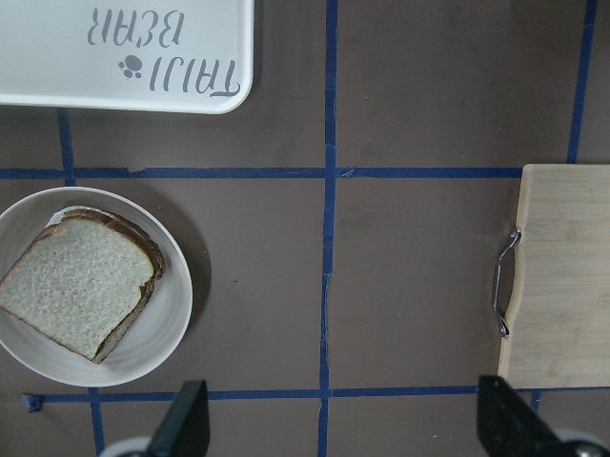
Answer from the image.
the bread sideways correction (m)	left by 0.215
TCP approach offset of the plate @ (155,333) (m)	0.280
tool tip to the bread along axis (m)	0.236
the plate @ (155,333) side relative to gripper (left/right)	left
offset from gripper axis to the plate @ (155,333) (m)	left by 0.165, then down by 0.080
